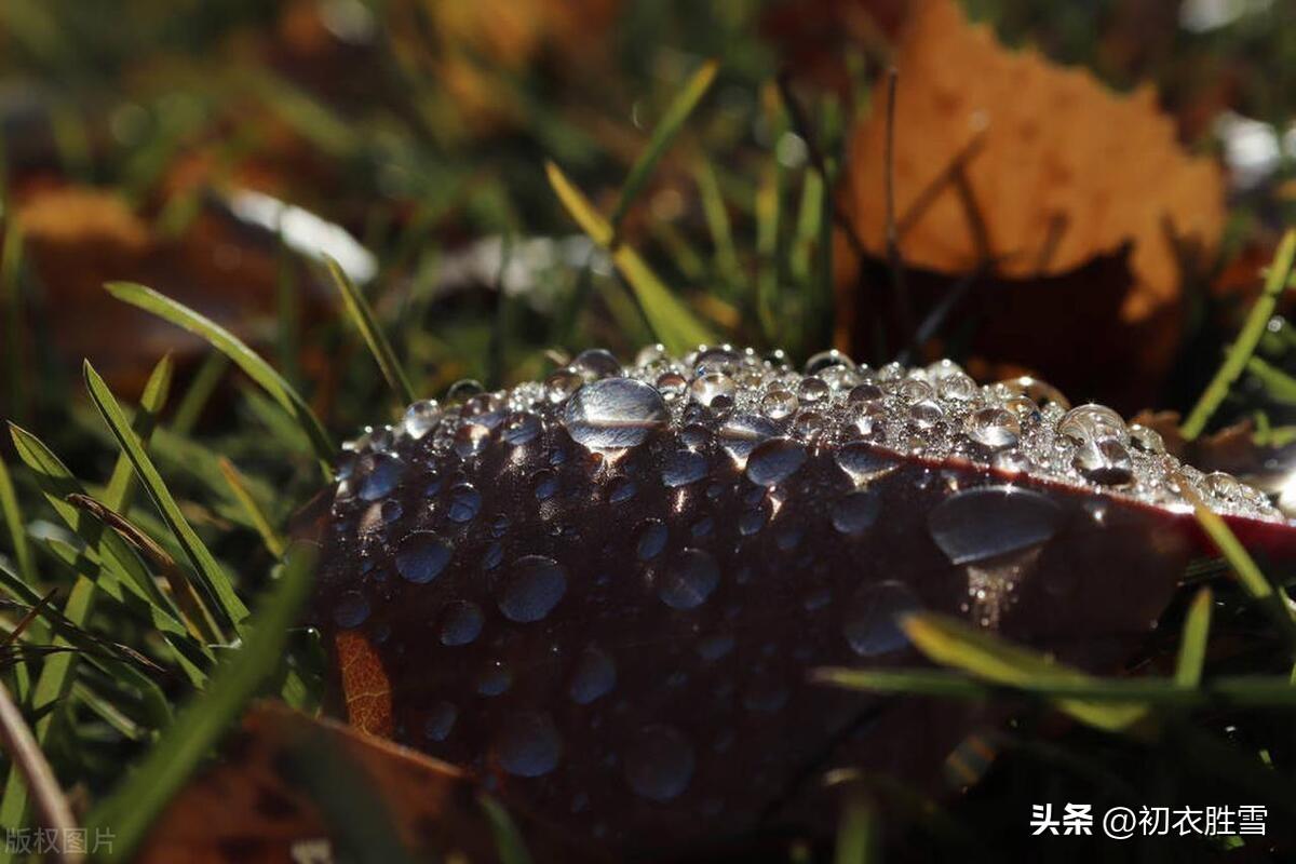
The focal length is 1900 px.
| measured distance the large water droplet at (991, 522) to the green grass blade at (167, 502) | 4cm |
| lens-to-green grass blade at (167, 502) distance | 9cm |
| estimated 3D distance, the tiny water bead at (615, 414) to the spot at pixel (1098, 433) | 2cm |
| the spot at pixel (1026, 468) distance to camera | 9cm |
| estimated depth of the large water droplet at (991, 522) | 8cm |
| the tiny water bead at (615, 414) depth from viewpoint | 9cm |
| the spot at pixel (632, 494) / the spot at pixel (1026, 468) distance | 2cm |
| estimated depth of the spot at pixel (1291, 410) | 11cm |
